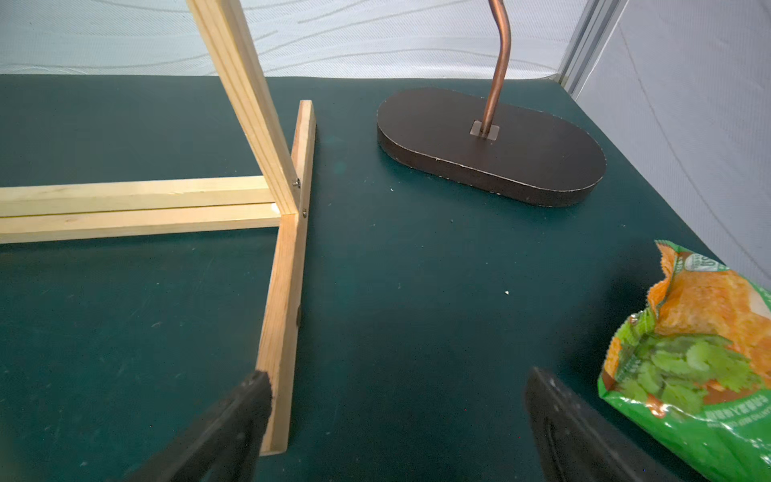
Operator: For the next grasp on the green printed snack bag near x=686, y=370, shift left or shift right?
Robot: The green printed snack bag near x=686, y=370? right.
Operator: i need the depth for the green printed snack bag near x=686, y=370
Robot: Roughly 12.7 cm.
